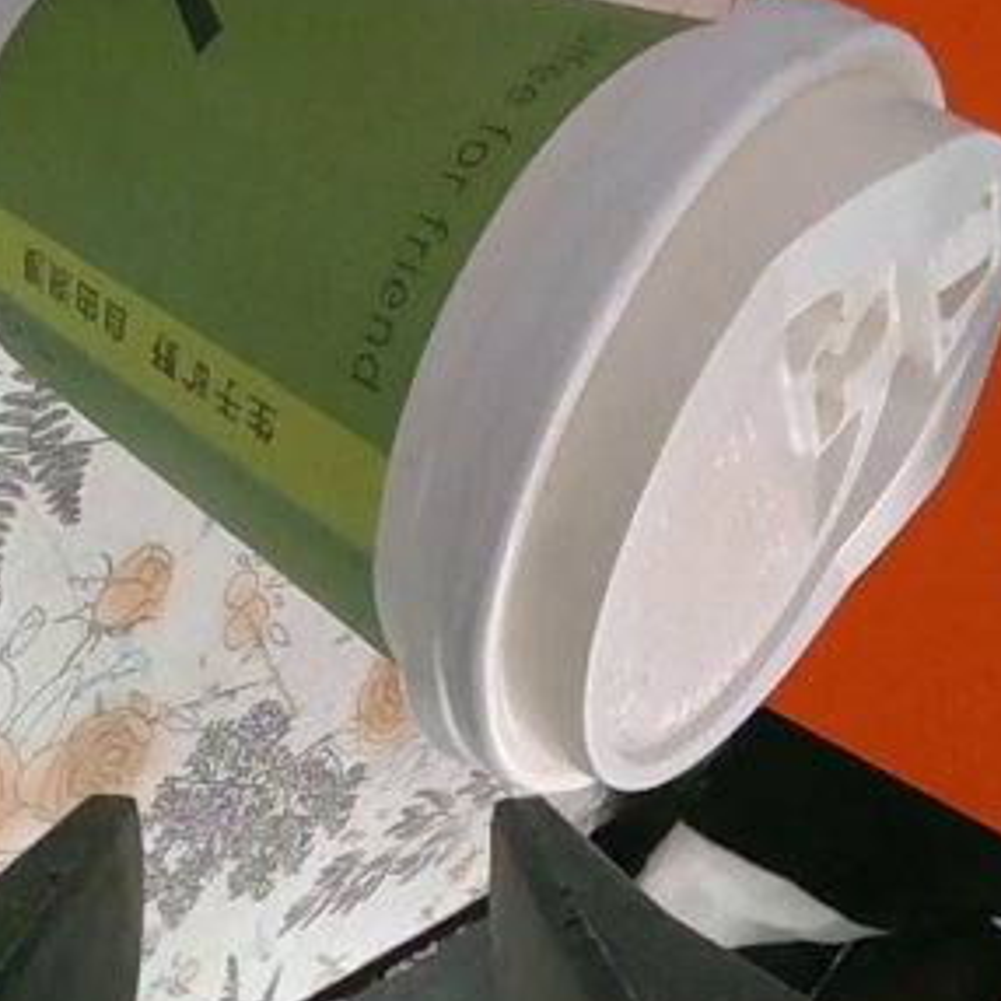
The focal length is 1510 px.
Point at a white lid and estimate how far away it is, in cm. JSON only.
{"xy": [712, 348], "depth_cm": 12.9}
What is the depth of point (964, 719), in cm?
38.8
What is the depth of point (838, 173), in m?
0.13
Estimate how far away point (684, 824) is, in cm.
53.1
